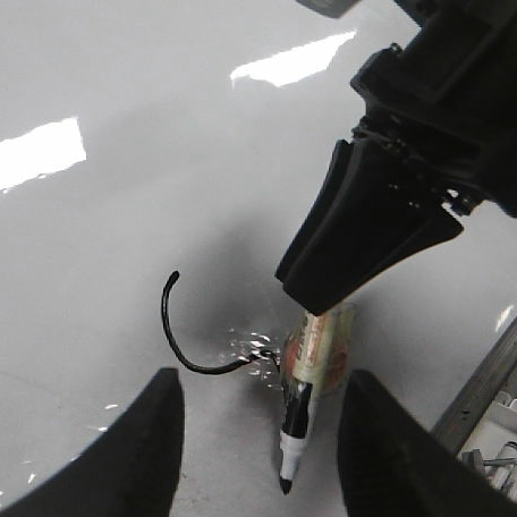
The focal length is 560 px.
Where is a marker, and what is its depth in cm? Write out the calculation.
Location: (303, 391)
Endpoints: (286, 396), (316, 403)
Size in pixels = sqrt((316 - 286)^2 + (403 - 396)^2) = 31 px
True size: about 1.5 cm
Depth = focal length * true size / size in pixels = 560 * 1.5 / 31 = 27.1 cm
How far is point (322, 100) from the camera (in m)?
0.424
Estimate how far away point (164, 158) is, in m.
0.317
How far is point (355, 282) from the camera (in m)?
0.232
